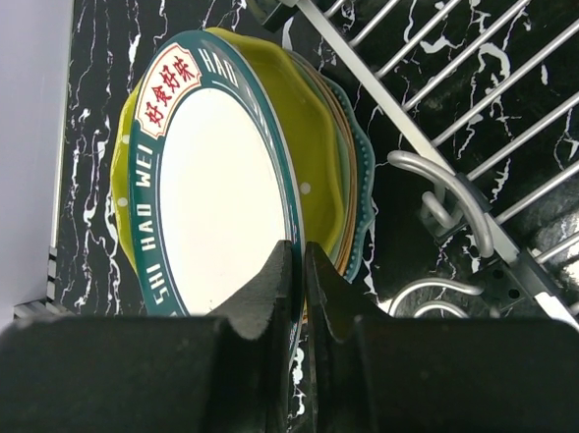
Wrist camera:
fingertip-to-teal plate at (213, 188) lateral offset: 2.1 inches to the left
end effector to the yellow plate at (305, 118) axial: 2.8 inches
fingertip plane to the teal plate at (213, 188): 3.1 inches
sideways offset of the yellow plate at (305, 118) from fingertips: 0.1 inches to the right
